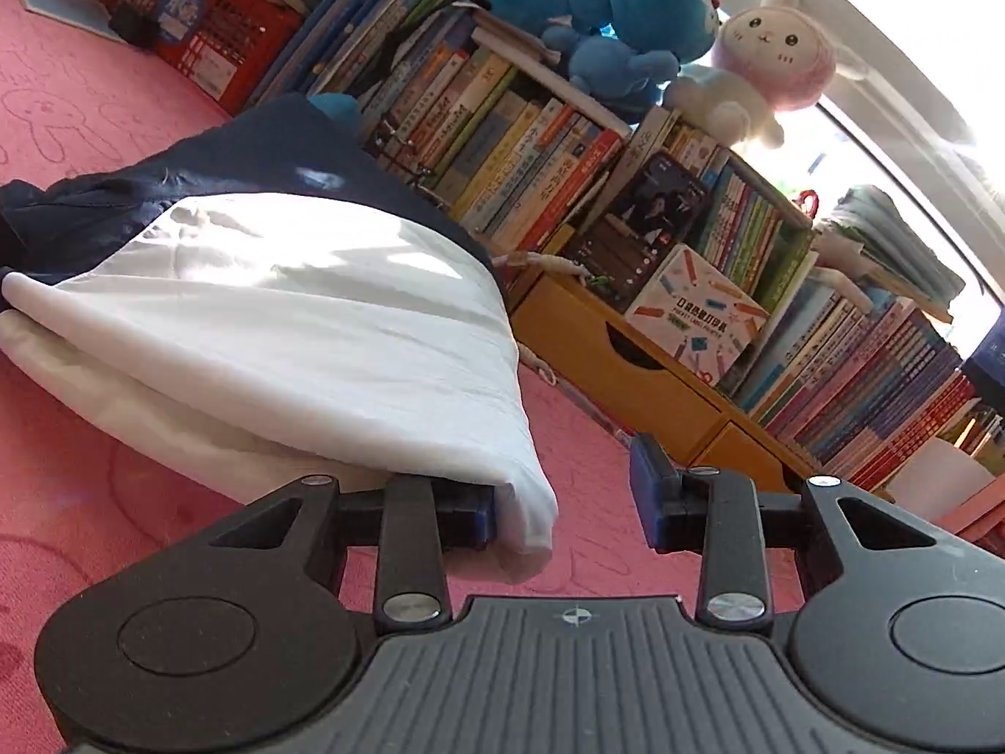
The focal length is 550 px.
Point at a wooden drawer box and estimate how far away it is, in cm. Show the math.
Pixel: (565, 328)
Endpoints: (529, 295), (705, 439)
Span in pixels = √((705 - 529)² + (439 - 295)²) = 227 px
Physical span ≈ 23.1 cm
Distance from the camera = focal length × physical span / span in pixels = 550 × 23.1 / 227 = 56.0 cm
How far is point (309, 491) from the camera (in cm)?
8.3
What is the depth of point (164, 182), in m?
0.169
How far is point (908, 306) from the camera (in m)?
0.561
